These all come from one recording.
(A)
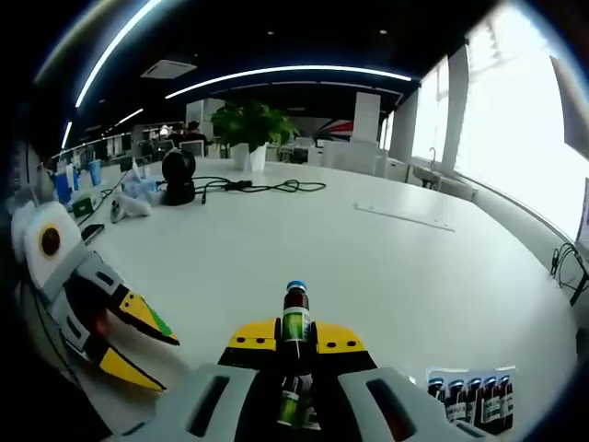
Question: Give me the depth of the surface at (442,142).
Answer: Estimated at 2050 mm.

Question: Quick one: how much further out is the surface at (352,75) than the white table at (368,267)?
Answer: The surface at (352,75) is 3323 mm farther back.

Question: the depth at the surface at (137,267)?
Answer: Approximately 202 mm.

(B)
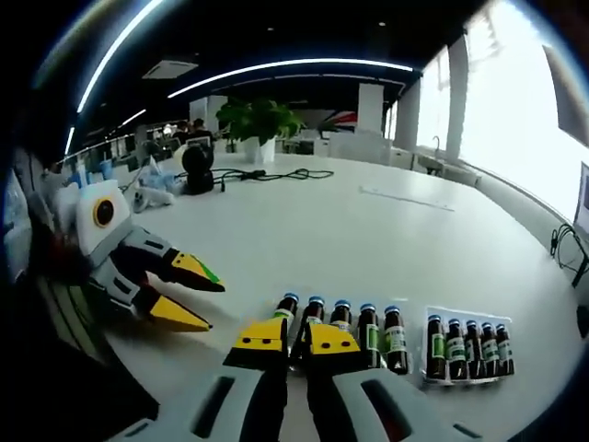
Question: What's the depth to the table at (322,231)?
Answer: Looks like 318 mm.

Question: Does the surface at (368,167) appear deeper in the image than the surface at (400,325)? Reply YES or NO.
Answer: YES.

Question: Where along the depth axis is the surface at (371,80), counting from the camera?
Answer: 3933 mm from the camera.

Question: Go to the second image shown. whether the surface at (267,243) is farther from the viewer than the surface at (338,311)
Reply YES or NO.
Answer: YES.

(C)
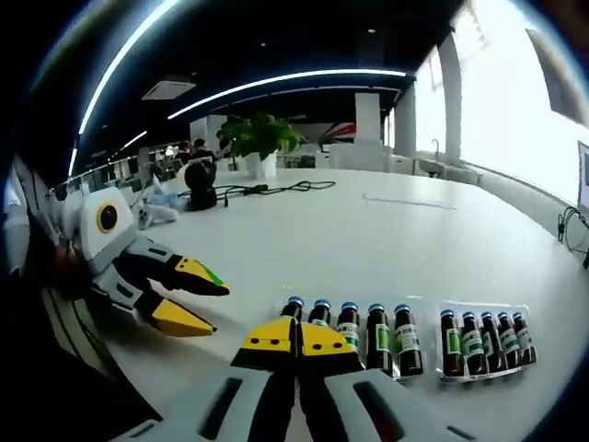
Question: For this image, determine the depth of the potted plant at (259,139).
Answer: It's about 760 mm away.

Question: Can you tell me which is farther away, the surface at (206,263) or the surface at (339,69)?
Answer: The surface at (339,69) is deeper.

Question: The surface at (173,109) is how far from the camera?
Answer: It's 4023 mm away.

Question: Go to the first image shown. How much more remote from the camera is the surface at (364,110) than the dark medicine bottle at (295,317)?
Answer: 4601 mm farther.

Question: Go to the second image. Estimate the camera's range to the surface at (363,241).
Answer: Approximately 293 mm.

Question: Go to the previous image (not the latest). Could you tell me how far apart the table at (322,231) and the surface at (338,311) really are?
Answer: That's roughly 174 mm.

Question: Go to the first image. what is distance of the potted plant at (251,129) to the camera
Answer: It's 682 mm away.

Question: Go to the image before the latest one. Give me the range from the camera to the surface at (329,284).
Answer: It's roughly 211 mm from the lens.

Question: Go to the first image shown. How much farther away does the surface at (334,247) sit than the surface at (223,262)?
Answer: Something like 59 mm.

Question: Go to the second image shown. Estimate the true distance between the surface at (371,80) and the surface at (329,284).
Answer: Estimated: 5768 mm.

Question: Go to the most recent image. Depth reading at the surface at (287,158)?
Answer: 3998 mm or so.

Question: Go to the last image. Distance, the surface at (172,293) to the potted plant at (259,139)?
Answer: The distance is about 731 mm.

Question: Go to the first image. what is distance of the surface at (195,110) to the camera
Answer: Roughly 4280 mm from the viewpoint.

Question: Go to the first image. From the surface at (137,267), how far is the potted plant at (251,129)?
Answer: That's roughly 654 mm.

